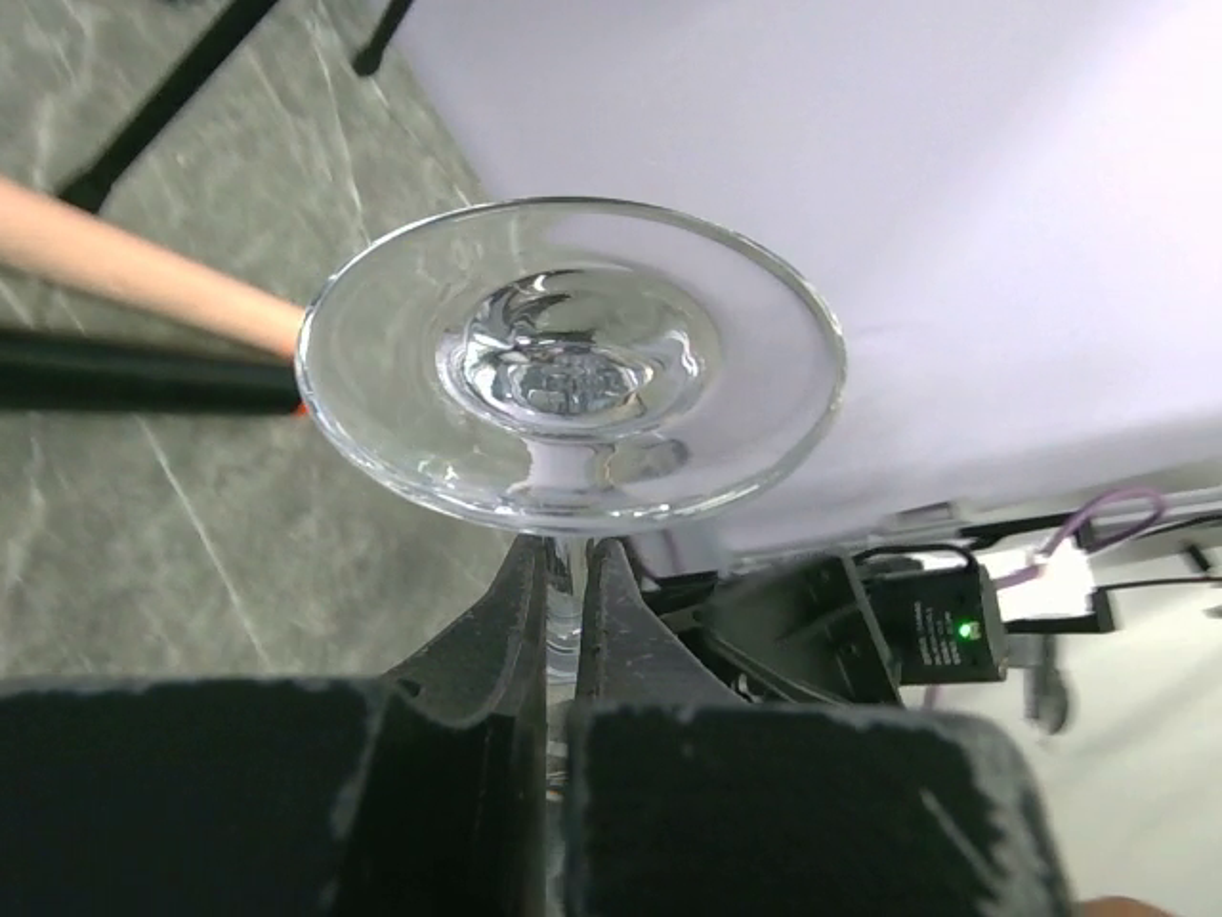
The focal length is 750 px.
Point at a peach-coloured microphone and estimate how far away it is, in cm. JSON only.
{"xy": [52, 239], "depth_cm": 31.5}
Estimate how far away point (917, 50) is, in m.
0.566
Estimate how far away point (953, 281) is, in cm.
68.8
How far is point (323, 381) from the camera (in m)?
0.127
